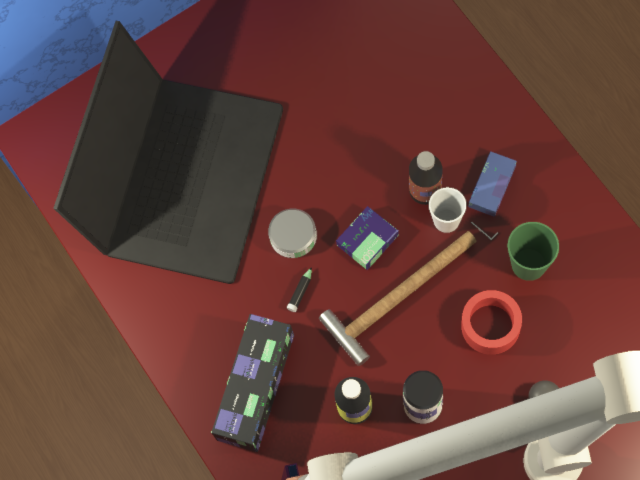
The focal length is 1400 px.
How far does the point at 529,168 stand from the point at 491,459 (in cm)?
53.8

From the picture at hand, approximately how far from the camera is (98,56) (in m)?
2.655

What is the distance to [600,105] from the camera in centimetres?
359.3

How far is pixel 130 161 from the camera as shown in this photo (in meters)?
2.567

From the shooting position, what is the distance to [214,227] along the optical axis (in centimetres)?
253.9

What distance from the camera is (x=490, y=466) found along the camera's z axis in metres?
2.376

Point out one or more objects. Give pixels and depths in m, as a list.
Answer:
- marker (299,291): 2.482 m
- box (492,184): 2.514 m

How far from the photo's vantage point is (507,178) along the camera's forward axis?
2.516 m

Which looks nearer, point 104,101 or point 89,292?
point 104,101

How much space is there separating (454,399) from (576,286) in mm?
298

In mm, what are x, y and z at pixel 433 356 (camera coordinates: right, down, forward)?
(198, 203, 2446)

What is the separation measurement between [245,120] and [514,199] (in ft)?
1.698

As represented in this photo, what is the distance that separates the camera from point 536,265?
97.76 inches

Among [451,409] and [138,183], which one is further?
[138,183]

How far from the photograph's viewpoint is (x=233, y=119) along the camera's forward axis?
8.552 feet

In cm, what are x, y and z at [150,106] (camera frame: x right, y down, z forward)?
(-31.6, -24.9, 261.1)

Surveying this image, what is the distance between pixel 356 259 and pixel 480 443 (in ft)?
2.072

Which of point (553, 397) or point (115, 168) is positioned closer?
point (553, 397)
